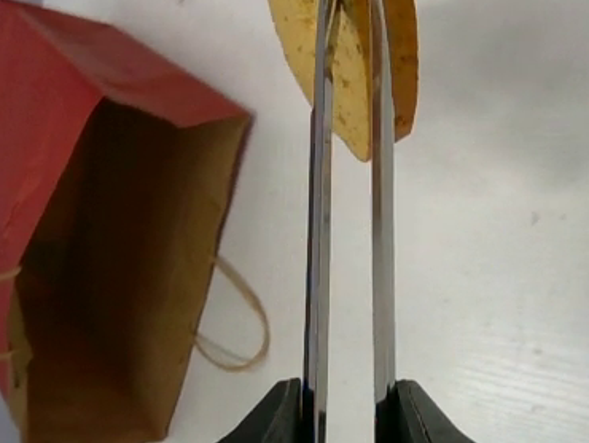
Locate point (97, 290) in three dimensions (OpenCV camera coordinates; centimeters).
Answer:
(-20.4, 7.4, 67.1)

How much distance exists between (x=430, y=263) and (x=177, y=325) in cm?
27.9

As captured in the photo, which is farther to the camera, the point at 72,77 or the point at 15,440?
the point at 15,440

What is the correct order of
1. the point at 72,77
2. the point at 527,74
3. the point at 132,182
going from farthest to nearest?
the point at 132,182 → the point at 72,77 → the point at 527,74

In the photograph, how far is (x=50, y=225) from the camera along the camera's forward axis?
2.379 feet

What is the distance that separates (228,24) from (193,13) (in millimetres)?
53

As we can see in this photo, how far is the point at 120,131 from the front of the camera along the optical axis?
63.2cm

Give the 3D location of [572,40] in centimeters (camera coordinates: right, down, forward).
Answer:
(13.4, -8.7, 29.8)

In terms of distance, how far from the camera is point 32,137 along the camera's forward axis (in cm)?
46.5

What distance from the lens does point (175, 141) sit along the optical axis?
0.558 meters

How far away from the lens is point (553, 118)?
0.996 feet

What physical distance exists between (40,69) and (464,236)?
324 millimetres

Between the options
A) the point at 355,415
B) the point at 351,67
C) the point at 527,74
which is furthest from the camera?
the point at 355,415

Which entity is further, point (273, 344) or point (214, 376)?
point (214, 376)

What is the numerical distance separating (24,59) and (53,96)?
70mm

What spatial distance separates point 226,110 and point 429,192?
185 mm

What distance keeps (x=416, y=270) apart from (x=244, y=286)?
0.168 metres

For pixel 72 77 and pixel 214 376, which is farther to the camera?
pixel 214 376

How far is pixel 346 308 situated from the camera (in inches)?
16.07

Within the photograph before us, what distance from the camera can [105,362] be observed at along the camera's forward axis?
63.9 cm

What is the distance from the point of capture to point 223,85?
511 millimetres

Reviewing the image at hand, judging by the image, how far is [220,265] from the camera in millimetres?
513

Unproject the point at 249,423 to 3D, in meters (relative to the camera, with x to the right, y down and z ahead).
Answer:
(-0.007, 0.033, 0.102)
